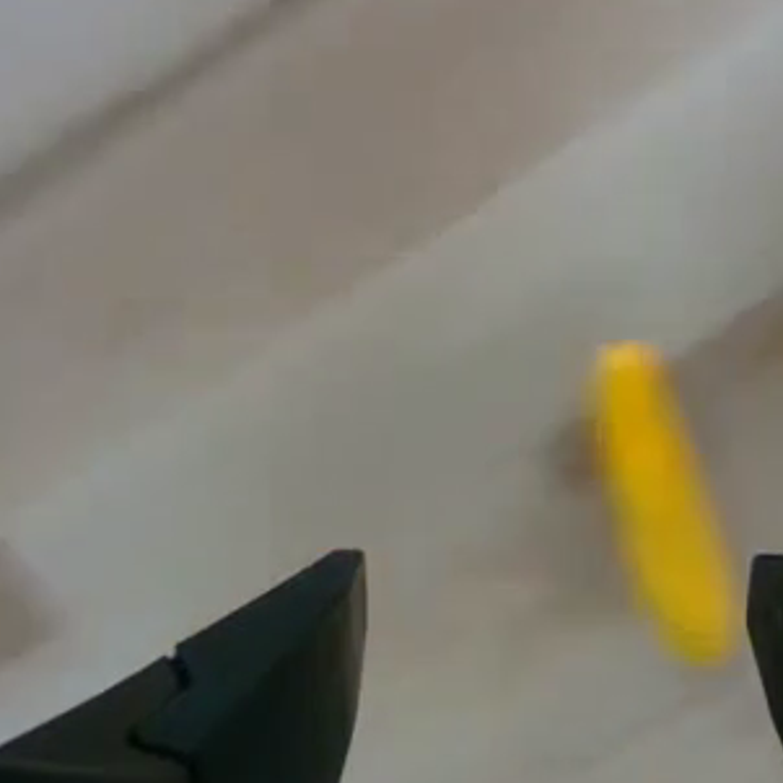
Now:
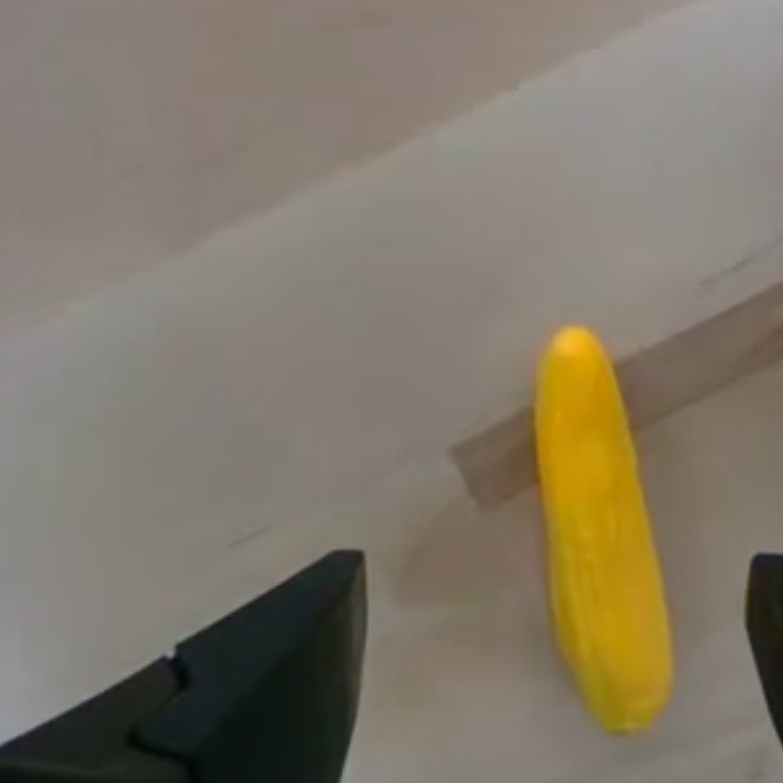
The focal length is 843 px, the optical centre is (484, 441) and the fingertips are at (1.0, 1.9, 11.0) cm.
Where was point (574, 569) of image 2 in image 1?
[641, 538]
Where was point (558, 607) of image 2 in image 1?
[632, 571]
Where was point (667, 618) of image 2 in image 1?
[726, 568]
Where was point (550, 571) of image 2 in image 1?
[625, 542]
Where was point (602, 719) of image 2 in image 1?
[681, 659]
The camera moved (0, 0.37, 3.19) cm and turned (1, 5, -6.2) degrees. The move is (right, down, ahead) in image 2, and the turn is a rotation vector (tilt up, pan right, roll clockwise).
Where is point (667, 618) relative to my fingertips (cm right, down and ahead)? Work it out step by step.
In image 1: (726, 568)
Lens distortion: small
Without the rotation = (726, 568) rotated by (-1, -5, 6.2) degrees = (633, 601)
Disparity in x = 633 - 667 = -34 px
Pixels from centre = 633 - 484 = 149 px
Depth = (focal length * move right - pixels from centre * move ahead) / disparity = (843 * 0 - 149 * 3.19) / (-34) = (0 - 475.31) / (-34) = -475.31 / (-34) = 14.0 cm
Right of the camera = (x - centre x) * depth / focal length = (667 - 484) * 14.0 / 843 = 3.0 cm
Down from the camera = (y - centre y) * depth / focal length = (618 - 441) * 14.0 / 843 = 2.9 cm
Offset = (right, down, depth) - fingertips = (3.0, 2.9, 14.0) - (1.0, 1.9, 11.0) = (2.0, 1.0, 3.0) cm
Between the fingers? no
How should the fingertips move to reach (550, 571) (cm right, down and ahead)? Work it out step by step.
In image 1: (625, 542)
Lens distortion: small
Without the rotation = (625, 542) rotated by (-1, -5, 6.2) degrees = (538, 566)
Disparity in x = 538 - 550 = -12 px
Pixels from centre = 538 - 484 = 54 px
Depth = (focal length * move right - pixels from centre * move ahead) / disparity = (843 * 0 - 54 * 3.19) / (-12) = (0 - 172.26) / (-12) = -172.26 / (-12) = 14.4 cm
Right of the camera = (x - centre x) * depth / focal length = (550 - 484) * 14.4 / 843 = 1.1 cm
Down from the camera = (y - centre y) * depth / focal length = (571 - 441) * 14.4 / 843 = 2.2 cm
Offset = (right, down, depth) - fingertips = (1.1, 2.2, 14.4) - (1.0, 1.9, 11.0) = (0.1, 0.3, 3.4) cm
Between the fingers? no
